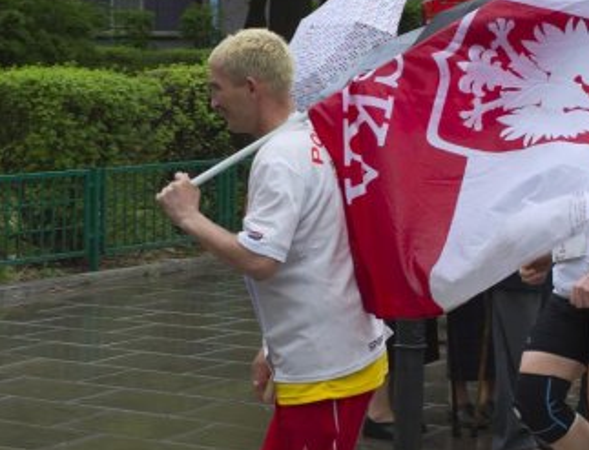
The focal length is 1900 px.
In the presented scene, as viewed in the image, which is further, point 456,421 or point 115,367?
point 115,367

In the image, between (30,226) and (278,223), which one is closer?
(278,223)

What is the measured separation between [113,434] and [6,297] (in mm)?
4726

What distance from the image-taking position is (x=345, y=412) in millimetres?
5032

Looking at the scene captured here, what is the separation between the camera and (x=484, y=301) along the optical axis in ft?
29.5

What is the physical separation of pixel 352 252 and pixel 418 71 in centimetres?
57

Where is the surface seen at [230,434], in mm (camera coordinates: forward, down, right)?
(8777, 968, -295)

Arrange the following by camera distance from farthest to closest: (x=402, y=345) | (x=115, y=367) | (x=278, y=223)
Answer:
(x=115, y=367) > (x=402, y=345) > (x=278, y=223)

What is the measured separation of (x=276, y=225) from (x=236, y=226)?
12.1 m

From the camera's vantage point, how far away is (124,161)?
1590 centimetres

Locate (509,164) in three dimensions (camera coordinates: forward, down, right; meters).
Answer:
(5.26, -0.17, 0.59)

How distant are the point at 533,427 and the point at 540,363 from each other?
0.22 m

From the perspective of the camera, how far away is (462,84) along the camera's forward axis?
530 cm

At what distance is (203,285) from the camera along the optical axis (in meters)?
14.4

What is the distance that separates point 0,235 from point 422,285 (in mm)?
9409

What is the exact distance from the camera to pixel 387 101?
5174 millimetres

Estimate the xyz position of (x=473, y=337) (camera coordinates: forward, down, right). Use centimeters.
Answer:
(893, 53, 84)

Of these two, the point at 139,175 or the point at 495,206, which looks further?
the point at 139,175

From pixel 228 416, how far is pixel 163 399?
1.80 ft

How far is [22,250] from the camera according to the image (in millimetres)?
14384

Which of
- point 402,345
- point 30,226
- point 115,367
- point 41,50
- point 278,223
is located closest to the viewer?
point 278,223

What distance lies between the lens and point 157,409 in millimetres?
9379

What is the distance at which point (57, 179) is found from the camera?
14718 millimetres
